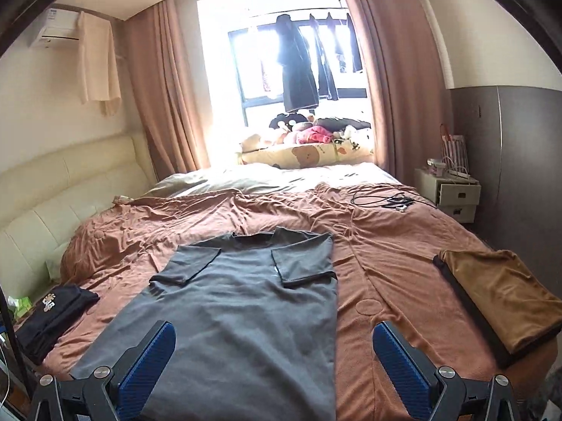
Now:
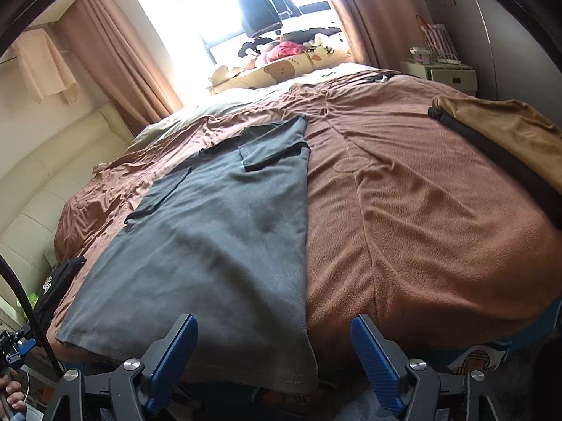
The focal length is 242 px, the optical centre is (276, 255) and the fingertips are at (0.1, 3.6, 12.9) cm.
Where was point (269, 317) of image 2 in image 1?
[313, 418]
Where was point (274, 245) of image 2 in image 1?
[312, 368]
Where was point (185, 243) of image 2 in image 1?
[233, 342]
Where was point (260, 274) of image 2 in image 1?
[306, 390]
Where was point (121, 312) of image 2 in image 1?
[165, 384]
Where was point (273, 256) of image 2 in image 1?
[312, 376]
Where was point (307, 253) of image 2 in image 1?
[336, 379]
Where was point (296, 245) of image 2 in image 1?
[329, 372]
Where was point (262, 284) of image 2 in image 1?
[309, 397]
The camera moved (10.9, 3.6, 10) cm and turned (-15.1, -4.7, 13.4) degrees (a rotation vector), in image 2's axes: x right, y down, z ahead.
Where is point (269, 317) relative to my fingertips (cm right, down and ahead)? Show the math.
Same point in image 1: (313, 418)
Lens distortion: too large to triangulate
Depth by eye ≈ 20.3 cm
Right of the camera ≈ -0.5 cm
Down from the camera ≈ 5.4 cm
From the fingertips = (right, down, depth) - fingertips = (-0.5, 5.4, 20.3) - (0.1, 3.6, 12.9) = (-0.6, 1.8, 7.4) cm
Would the fingertips close on that exact spot? no
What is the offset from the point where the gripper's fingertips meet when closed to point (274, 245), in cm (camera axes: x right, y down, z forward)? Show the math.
Same point in image 1: (312, 368)
Lens distortion: small
Without the rotation = (312, 368) rotated by (15.1, 4.7, -13.4) degrees = (346, 287)
Shift in x = 346 - 274 = 72 px
Pixels from centre = 346 - 276 = 70 px
Depth = (focal length · move right - pixels from centre · move ahead) / shift = (242 · 10.9 - 70 · 10) / 72 = (2637.8 - 700) / 72 = 1937.8 / 72 = 26.9 cm
Right of the camera = (x - centre x) · depth / focal length = (274 - 276) · 26.9 / 242 = -0.2 cm
Down from the camera = (y - centre y) · depth / focal length = (245 - 255) · 26.9 / 242 = -1.1 cm
From the fingertips = (right, down, depth) - fingertips = (-0.2, -1.1, 26.9) - (0.1, 3.6, 12.9) = (-0.3, -4.7, 14.0) cm
Would the fingertips close on that exact spot? no
